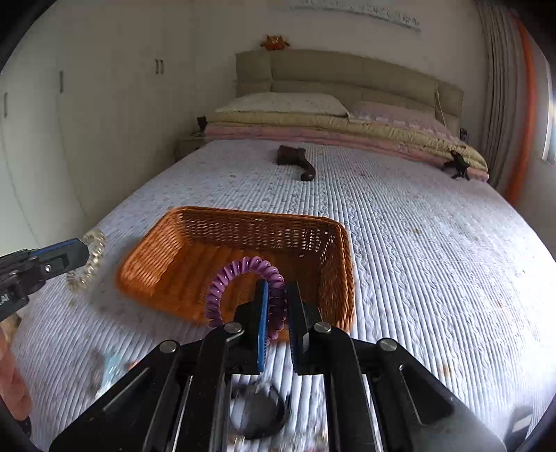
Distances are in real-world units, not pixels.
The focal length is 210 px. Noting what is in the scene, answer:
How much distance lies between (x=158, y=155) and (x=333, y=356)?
1.759m

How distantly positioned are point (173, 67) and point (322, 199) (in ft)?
5.749

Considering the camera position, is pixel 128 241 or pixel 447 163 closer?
pixel 128 241

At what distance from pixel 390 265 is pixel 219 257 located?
0.932 ft

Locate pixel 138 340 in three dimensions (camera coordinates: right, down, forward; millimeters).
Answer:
(-182, 142, 208)

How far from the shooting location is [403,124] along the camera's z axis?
34.84 inches

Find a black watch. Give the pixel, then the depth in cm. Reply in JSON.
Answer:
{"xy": [257, 410], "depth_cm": 15.9}

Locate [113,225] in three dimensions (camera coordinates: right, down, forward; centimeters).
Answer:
(-40.1, -1.4, 40.9)

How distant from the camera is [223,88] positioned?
153.3cm

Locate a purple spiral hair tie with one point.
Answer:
(243, 268)

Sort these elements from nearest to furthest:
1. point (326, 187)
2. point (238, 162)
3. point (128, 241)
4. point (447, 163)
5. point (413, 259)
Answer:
point (413, 259)
point (128, 241)
point (326, 187)
point (238, 162)
point (447, 163)

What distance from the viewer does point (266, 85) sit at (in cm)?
133.0

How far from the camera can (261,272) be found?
12.7 cm

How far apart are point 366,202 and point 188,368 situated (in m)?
0.520

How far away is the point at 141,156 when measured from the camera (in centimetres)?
122.8

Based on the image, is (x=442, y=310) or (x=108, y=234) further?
(x=108, y=234)

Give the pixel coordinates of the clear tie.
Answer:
(90,261)

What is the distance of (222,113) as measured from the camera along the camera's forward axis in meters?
1.001

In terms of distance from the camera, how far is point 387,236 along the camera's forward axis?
0.389 meters

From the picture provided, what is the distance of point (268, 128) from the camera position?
99.2cm
